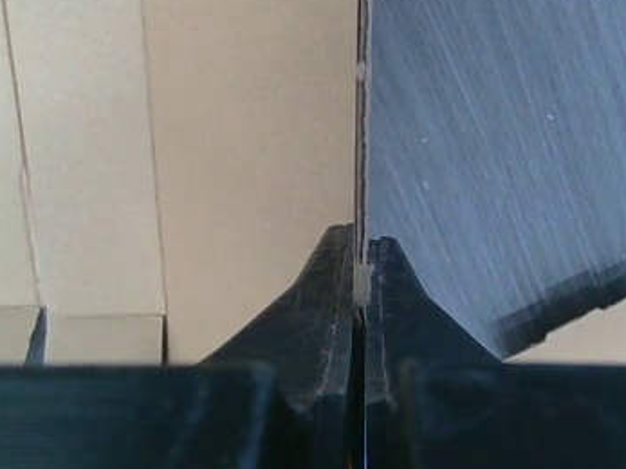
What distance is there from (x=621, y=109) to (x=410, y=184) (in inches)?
4.00

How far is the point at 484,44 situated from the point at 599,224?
0.106 metres

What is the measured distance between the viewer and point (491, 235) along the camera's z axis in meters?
0.332

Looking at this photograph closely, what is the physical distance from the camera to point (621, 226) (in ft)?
1.076

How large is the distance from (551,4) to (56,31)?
0.210 m

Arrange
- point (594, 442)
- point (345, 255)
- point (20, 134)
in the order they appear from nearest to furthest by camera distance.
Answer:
1. point (594, 442)
2. point (345, 255)
3. point (20, 134)

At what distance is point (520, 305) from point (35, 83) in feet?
0.811

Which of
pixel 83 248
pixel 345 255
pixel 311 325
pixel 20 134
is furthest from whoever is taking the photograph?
pixel 83 248

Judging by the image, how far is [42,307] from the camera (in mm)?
367

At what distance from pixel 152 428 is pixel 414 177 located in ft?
0.965

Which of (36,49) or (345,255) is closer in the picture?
(345,255)

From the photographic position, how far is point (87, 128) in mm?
319

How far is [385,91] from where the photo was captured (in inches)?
12.03

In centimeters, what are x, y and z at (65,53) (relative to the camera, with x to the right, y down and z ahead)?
(-10.5, -7.8, 30.4)

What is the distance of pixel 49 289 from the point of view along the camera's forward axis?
36.0cm

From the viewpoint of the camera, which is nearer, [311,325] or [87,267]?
[311,325]

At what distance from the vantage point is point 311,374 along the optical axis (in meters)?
0.078

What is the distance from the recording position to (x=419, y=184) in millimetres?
323

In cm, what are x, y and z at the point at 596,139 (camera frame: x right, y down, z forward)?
(12.9, -4.3, 31.1)

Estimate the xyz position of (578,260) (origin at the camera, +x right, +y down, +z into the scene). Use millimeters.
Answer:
(129, 13, 336)

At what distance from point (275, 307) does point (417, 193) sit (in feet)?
0.760

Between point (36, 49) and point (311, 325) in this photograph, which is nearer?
point (311, 325)

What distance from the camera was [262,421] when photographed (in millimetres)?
43
